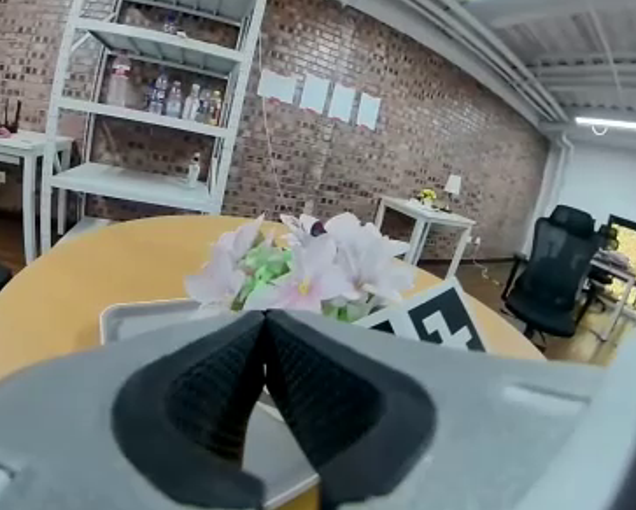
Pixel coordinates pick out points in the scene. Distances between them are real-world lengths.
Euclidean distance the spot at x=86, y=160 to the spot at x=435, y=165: 3.35m
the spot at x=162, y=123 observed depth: 1.03m
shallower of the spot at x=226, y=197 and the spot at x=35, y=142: the spot at x=35, y=142
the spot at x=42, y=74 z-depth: 0.92m
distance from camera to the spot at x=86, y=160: 1.33m
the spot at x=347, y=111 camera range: 2.10m
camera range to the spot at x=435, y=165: 2.84m
